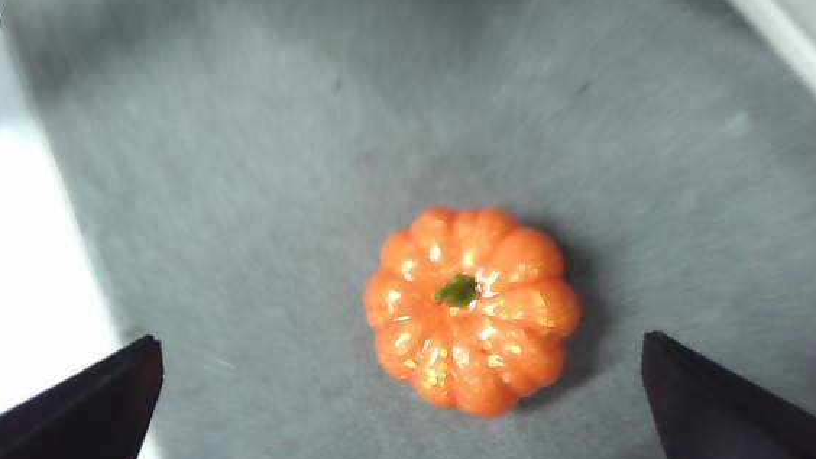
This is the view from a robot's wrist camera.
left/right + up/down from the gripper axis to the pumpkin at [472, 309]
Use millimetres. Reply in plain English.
The alignment correction needed for the pumpkin at [472, 309] in gripper coordinates is 26 millimetres right and 54 millimetres down.

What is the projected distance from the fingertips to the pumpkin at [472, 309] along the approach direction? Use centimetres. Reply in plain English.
Along the tool axis, the pumpkin at [472, 309] sits beyond the tool tip by 10.8 centimetres.

